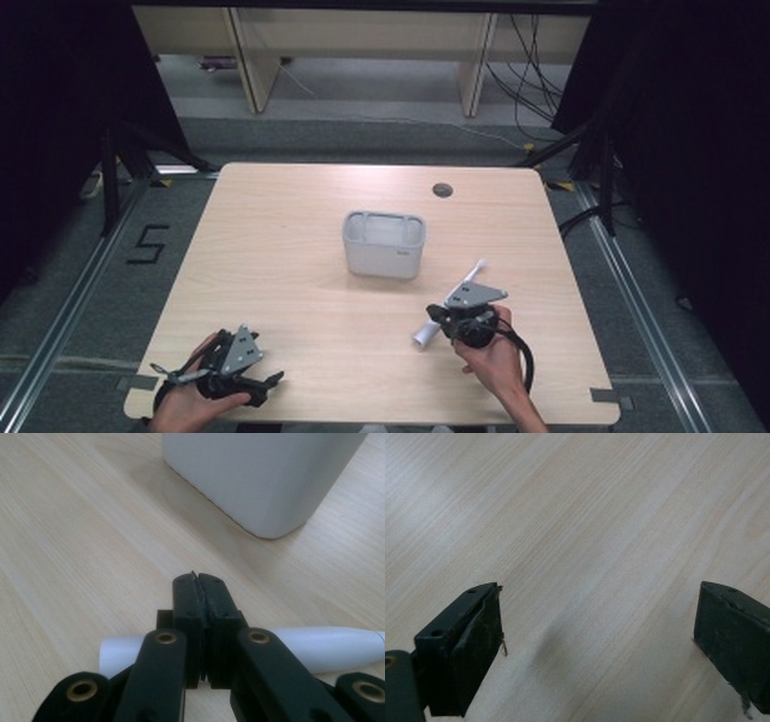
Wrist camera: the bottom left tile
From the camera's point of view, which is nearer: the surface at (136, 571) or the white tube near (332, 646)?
the white tube near (332, 646)
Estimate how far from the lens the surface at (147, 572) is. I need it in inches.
approx. 7.1 inches
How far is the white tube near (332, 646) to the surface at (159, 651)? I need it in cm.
approx. 10.7 centimeters
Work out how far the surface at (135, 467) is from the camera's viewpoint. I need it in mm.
approx. 240 millimeters
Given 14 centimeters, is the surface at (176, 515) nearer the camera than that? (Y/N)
N
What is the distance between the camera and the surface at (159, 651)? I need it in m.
approx. 0.065 meters
